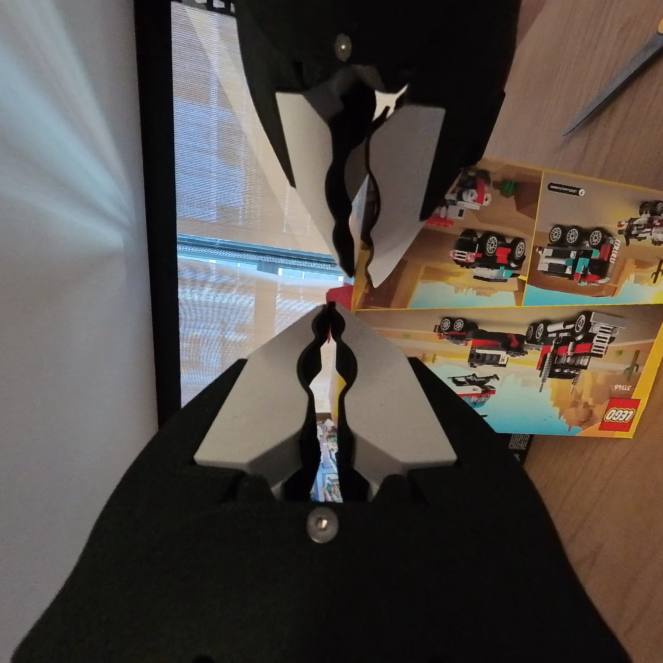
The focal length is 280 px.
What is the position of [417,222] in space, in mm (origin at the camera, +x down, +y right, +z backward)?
(-48, 38, -122)

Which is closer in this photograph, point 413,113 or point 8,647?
point 413,113

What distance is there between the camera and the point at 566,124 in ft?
1.064

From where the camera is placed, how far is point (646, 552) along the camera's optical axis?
0.224 meters

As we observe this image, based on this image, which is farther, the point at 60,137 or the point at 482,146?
the point at 60,137

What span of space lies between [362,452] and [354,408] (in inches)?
0.48

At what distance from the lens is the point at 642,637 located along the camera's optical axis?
0.222 meters

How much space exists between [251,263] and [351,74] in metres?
0.579

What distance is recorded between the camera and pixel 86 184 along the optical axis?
1.297 ft

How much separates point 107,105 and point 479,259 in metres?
0.589

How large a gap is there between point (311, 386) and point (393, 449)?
2.396 ft

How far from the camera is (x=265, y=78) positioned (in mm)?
107

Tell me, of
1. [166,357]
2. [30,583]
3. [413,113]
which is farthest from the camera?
[166,357]

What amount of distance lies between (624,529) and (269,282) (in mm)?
657

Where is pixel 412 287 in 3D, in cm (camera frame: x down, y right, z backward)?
(-2.9, 5.4, -18.5)

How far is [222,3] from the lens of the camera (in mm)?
495

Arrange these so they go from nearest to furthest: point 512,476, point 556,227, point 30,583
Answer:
point 512,476 → point 556,227 → point 30,583

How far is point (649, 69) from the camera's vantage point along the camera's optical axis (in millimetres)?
251

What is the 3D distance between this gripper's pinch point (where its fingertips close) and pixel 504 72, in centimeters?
10.7

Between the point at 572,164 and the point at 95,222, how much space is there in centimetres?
63.9

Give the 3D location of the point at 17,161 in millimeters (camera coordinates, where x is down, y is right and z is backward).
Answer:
(-179, -331, -294)

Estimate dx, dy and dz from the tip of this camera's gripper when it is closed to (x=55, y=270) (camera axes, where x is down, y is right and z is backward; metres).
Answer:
(-0.062, -0.349, -0.200)

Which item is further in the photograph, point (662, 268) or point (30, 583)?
point (30, 583)

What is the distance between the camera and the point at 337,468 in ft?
1.627

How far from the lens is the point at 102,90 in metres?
0.414

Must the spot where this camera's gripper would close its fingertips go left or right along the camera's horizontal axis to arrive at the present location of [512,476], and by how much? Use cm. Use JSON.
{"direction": "right", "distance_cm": 4.0}

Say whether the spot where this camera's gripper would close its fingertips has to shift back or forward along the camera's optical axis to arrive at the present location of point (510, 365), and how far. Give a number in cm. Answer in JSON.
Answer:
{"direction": "forward", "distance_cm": 5.6}
